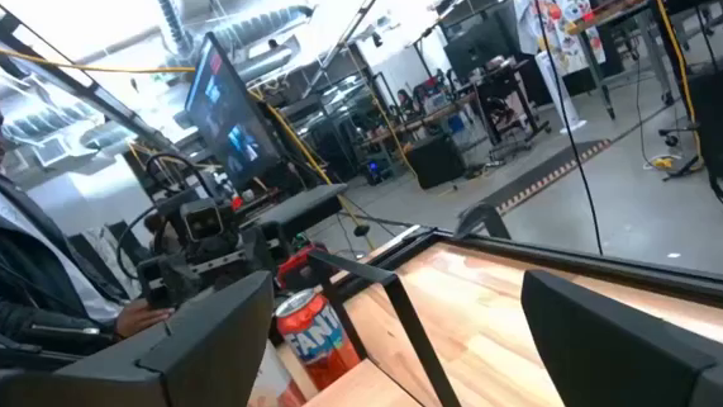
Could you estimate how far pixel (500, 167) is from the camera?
4.412 m.
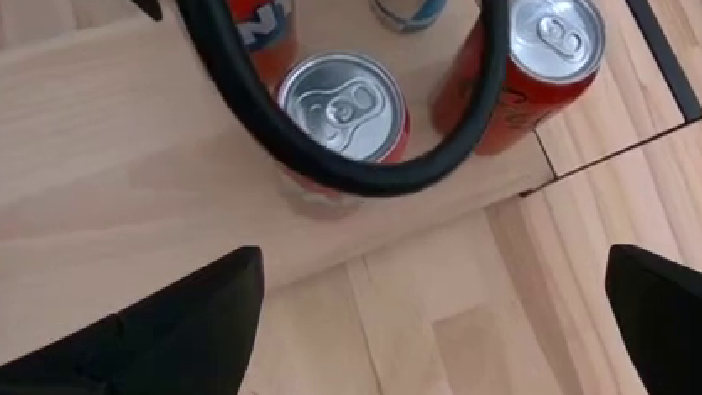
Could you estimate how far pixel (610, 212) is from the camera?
0.412 m.
